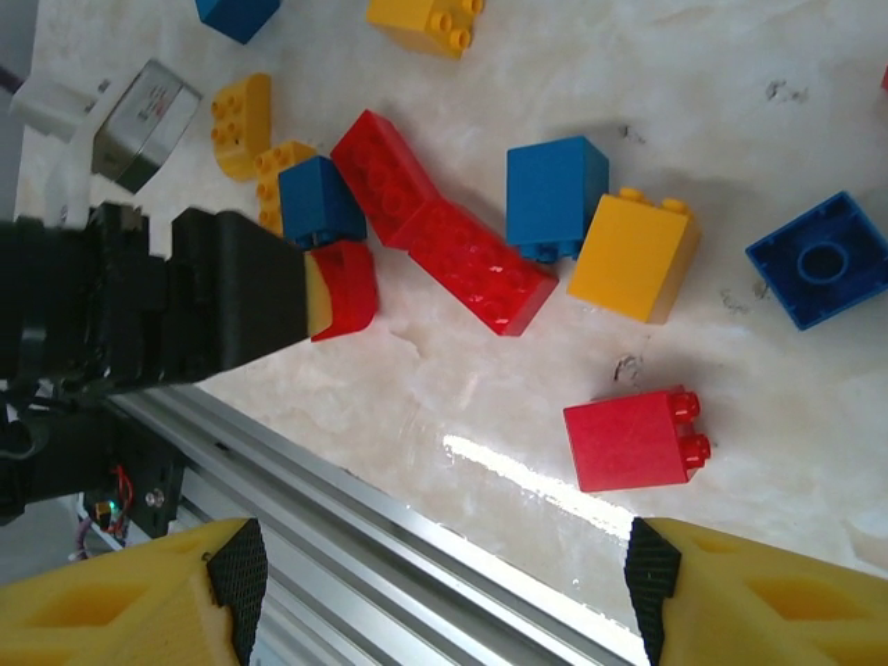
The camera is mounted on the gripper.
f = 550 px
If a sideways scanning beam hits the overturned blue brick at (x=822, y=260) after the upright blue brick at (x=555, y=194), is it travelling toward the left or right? right
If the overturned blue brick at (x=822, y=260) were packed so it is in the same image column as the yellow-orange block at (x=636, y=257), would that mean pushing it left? yes
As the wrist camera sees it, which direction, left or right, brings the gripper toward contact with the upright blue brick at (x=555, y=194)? right
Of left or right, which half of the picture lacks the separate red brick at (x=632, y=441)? left
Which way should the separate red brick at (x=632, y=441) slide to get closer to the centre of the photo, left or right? left
